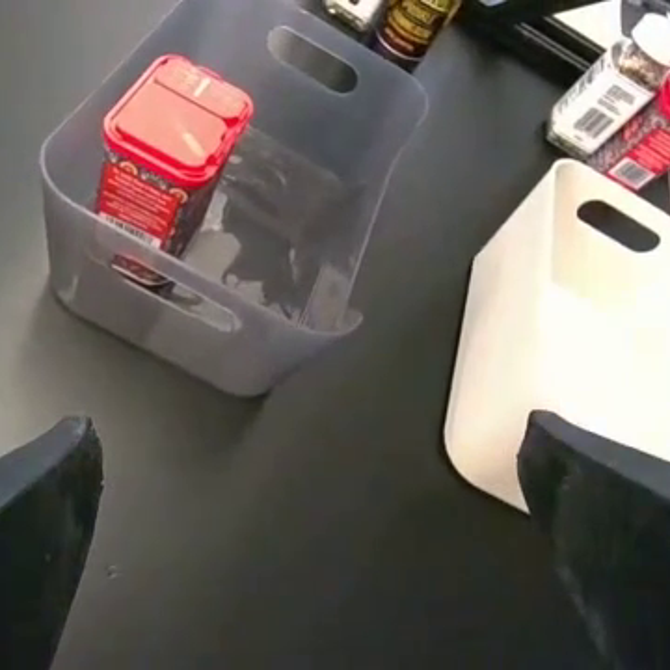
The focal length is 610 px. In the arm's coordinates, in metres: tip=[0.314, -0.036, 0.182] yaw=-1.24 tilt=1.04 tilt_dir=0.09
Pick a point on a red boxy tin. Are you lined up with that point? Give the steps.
Red boxy tin: pixel (177, 121)
Spot straight below the gripper: (123, 625)
Offset right in the picture ≈ -0.023 m, ignoring height (the point only appears right of the landing spot because of the viewpoint)
Offset up in the picture ≈ 0.164 m
Picture right, in the arm's axes = (cos(yaw), sin(yaw)) = (cos(-1.24), sin(-1.24)) = (0.325, -0.946)
Picture up, in the arm's axes = (-sin(yaw), cos(yaw)) = (0.946, 0.325)
Move = offset right × picture right + offset up × picture up = -0.023 × (0.325, -0.946) + 0.164 × (0.946, 0.325) = (0.148, 0.075) m
Goal = tip + move = (0.314, -0.036) + (0.148, 0.075) = (0.462, 0.039) m
Distance to move = √(0.148² + 0.075²) = 0.166 m
Lined up (within 0.02 m)? 0.166 ≥ 0.02, so no
